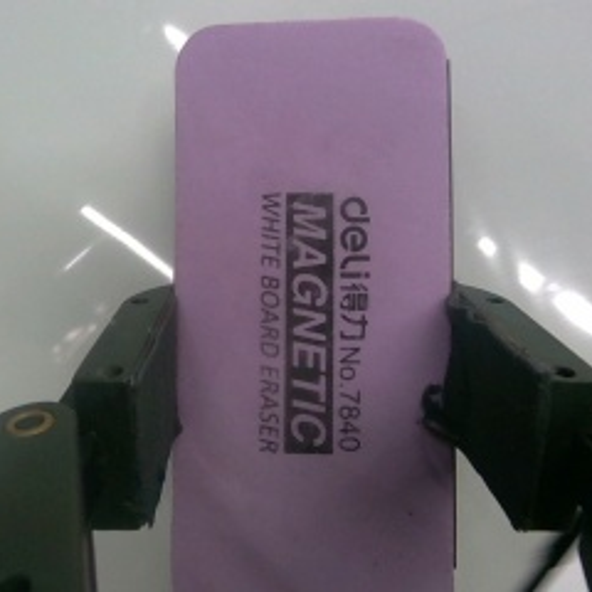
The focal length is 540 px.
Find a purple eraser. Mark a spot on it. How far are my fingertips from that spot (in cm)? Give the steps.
Where the fingertips would meet: pixel (305, 336), depth ≈ 11.2 cm
Purple eraser: pixel (312, 469), depth ≈ 9.7 cm
Forward = object depth - fingertip depth = 9.7 - 11.2 = -1.5 cm
Right of the fingertips ≈ 0.0 cm
Down from the fingertips ≈ 2.3 cm
Distance = √(forward² + right² + down²) = √((-1.5)² + 0.0² + 2.3²) = 2.7 cm
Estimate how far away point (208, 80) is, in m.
0.100
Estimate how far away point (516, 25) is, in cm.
18.3
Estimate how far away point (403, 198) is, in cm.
9.7
